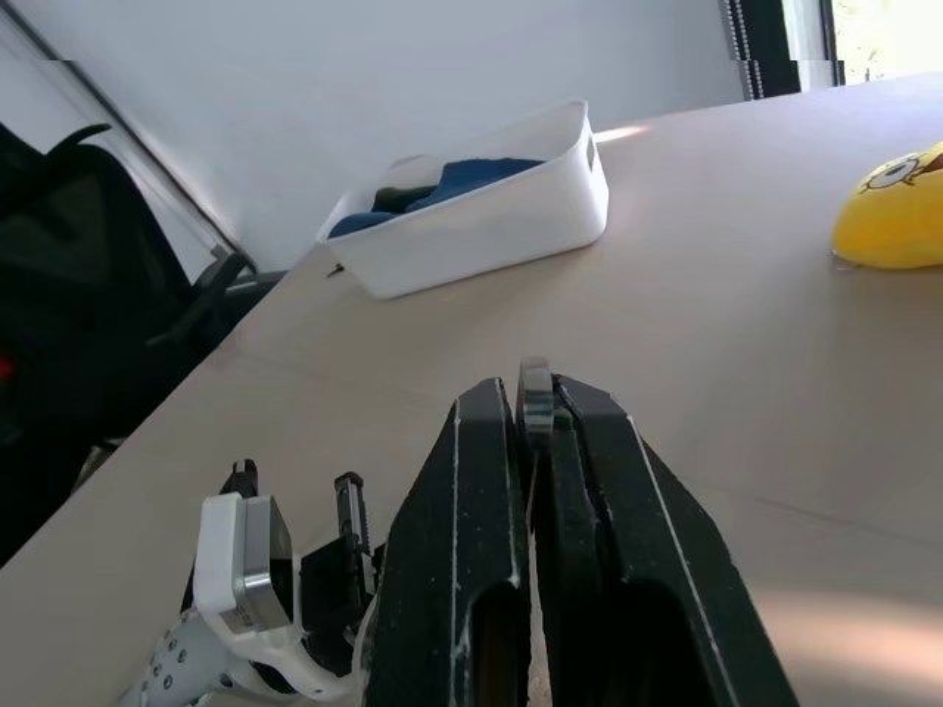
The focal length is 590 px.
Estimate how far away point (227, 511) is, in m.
0.213
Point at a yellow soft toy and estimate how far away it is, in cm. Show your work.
Location: (889, 227)
Edge pixels: (888, 164), (888, 267)
Size in the image = 267 − 164 = 103 px
True size ≈ 5.8 cm
Depth = focal length × true size ÷ size in the image = 590 × 5.8 ÷ 103 = 33.2 cm
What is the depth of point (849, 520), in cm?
25.0
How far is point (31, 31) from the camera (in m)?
1.201
